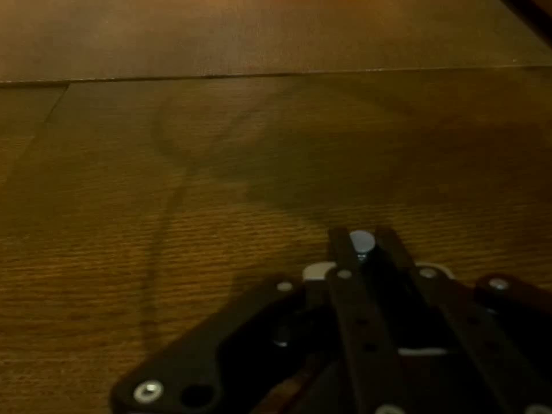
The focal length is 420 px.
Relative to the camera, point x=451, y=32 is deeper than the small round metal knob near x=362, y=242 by 18.1 cm.
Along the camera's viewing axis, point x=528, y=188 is 21.2 cm out.
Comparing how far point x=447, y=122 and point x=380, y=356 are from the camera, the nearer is point x=380, y=356.
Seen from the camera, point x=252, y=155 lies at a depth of 23.8 cm.
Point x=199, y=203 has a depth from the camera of 21.3 cm.
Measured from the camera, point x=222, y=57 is 32.1 cm away.
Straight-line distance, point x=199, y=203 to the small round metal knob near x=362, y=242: 9.2 cm.
